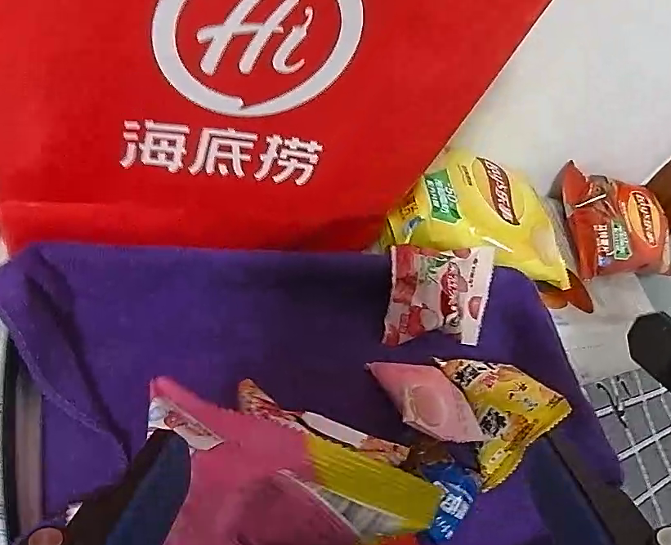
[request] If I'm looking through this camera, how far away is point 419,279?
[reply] 0.301 m.
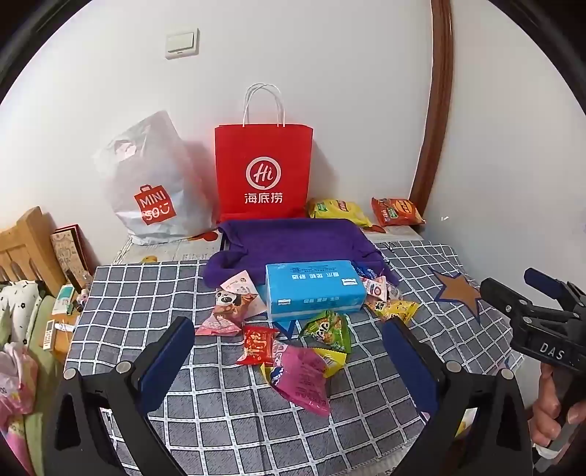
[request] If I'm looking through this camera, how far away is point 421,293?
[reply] 0.415 m.
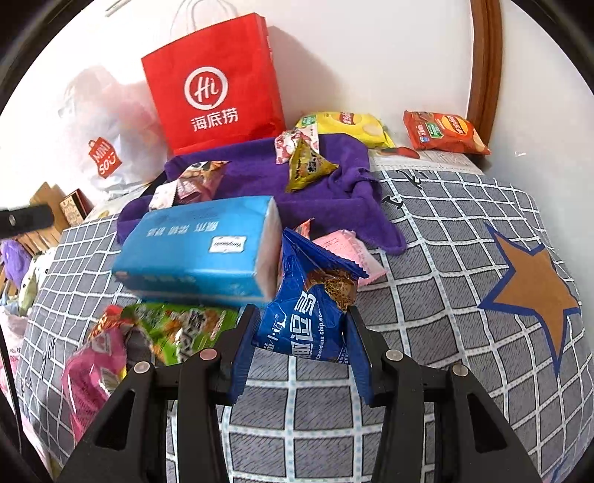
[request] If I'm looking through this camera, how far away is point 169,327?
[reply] 0.135 m.
